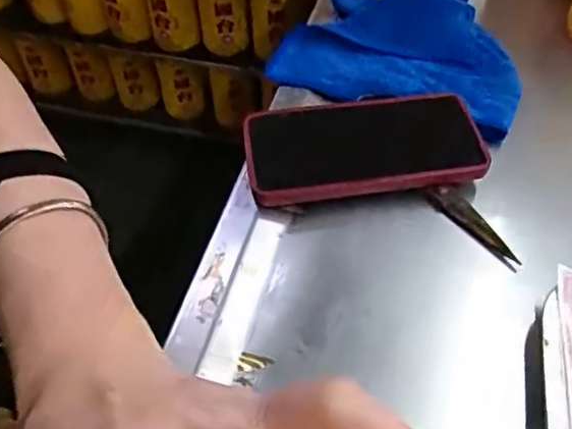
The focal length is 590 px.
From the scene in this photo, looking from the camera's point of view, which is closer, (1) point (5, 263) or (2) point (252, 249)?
(1) point (5, 263)

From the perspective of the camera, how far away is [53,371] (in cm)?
22.9

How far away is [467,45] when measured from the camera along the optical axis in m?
0.499

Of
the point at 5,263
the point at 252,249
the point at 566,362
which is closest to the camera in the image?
the point at 5,263

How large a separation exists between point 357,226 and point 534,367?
14.2 cm

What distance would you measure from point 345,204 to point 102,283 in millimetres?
188

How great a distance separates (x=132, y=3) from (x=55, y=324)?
987mm

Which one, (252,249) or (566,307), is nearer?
(566,307)

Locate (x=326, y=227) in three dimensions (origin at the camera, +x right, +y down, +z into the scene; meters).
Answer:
(0.028, 0.008, 0.402)

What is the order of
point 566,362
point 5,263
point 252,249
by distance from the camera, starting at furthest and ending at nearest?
1. point 252,249
2. point 566,362
3. point 5,263

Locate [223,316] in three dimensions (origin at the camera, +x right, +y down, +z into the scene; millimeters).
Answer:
(-35, 58, 353)

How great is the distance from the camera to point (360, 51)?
51.1cm

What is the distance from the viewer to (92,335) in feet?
0.784

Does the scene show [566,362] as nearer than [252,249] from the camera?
Yes

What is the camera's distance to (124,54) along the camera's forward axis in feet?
4.018

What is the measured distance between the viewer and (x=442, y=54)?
0.502 metres

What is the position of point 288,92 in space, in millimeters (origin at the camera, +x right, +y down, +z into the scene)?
(3, -101, 484)

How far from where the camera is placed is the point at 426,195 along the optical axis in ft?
1.322

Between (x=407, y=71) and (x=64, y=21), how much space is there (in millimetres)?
942

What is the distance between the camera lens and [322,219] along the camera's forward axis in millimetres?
406

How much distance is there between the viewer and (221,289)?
1.193 feet

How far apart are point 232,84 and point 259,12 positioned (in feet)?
0.624

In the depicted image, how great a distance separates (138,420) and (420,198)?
0.267 m
